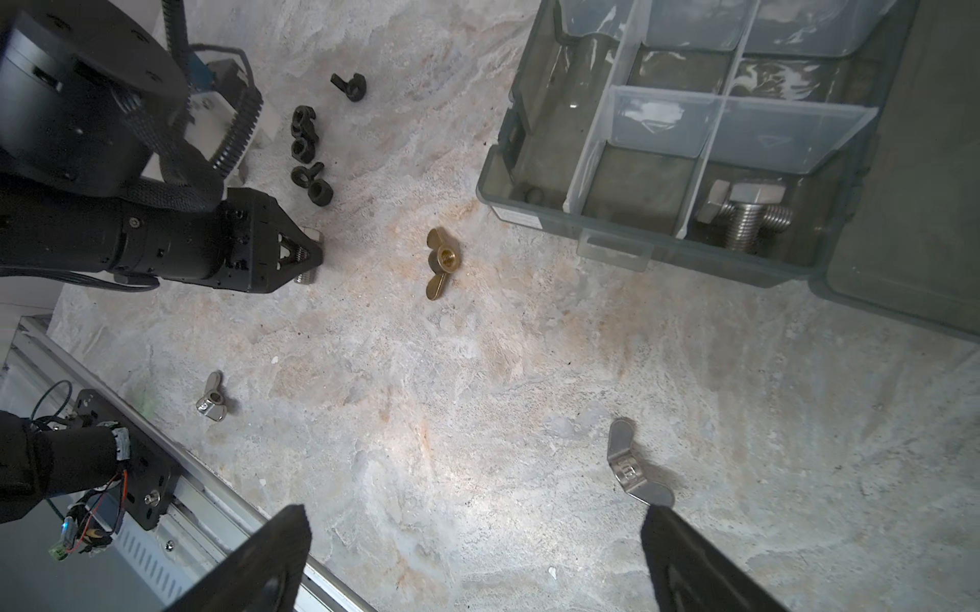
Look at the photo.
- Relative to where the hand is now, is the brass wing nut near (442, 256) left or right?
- left
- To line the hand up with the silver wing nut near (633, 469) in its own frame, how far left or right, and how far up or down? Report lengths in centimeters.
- 10.3 centimeters to the right; 8.6 centimeters down
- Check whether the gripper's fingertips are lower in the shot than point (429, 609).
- no
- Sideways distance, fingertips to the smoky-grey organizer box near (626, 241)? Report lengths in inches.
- 3.6 inches to the right
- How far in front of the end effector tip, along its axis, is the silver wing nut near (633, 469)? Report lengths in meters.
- 0.093 meters
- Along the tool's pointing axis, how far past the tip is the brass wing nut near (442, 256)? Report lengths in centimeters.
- 21.3 centimeters
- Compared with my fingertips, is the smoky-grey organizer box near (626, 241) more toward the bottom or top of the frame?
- top
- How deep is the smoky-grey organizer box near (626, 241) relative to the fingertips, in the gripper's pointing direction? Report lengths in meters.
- 0.140 meters
